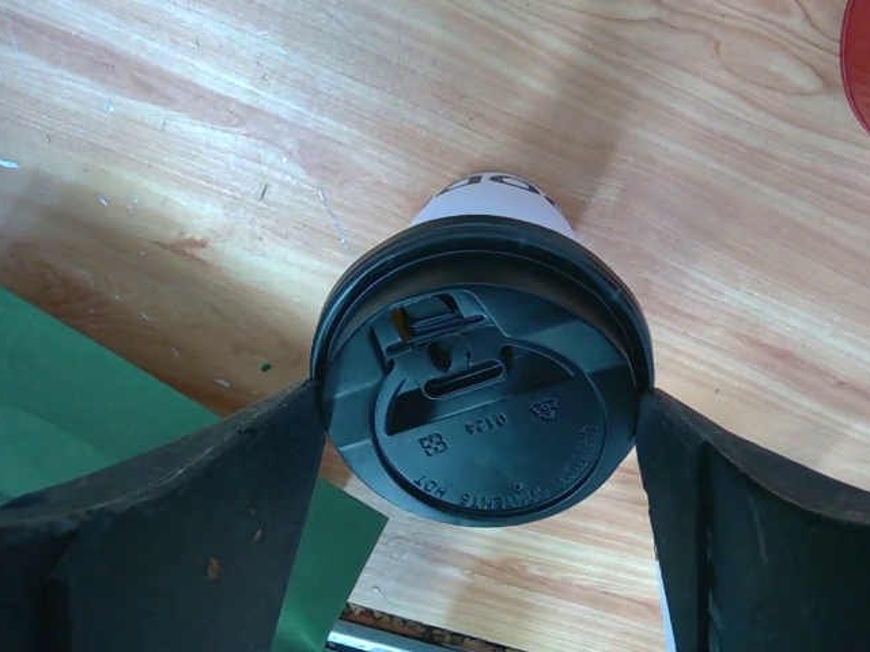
The depth of the black lid is 0.13 metres.
The black lid is approximately 0.08 metres in width.
